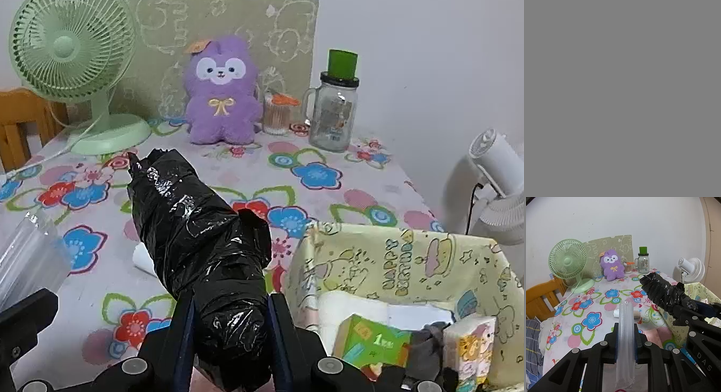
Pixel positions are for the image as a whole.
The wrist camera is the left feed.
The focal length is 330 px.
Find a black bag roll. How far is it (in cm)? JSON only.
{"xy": [201, 230], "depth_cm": 12.6}
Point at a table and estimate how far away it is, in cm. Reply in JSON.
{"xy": [388, 181], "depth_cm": 51.0}
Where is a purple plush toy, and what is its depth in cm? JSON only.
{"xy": [220, 96], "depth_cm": 55.8}
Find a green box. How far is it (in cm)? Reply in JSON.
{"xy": [375, 341], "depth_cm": 20.8}
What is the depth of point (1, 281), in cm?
11.2
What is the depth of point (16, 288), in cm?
11.7
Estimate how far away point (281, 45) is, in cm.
60.8
